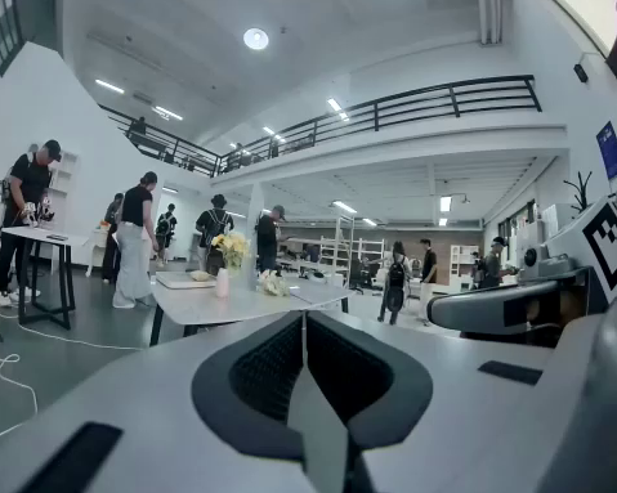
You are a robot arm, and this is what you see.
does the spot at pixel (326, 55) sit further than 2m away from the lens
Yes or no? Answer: yes
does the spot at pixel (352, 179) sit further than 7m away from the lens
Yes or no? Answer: no
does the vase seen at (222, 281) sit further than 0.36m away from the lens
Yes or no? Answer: yes
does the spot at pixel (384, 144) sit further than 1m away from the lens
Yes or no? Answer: yes
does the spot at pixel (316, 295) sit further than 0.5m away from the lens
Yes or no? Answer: yes
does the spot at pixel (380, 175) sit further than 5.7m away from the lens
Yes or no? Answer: no
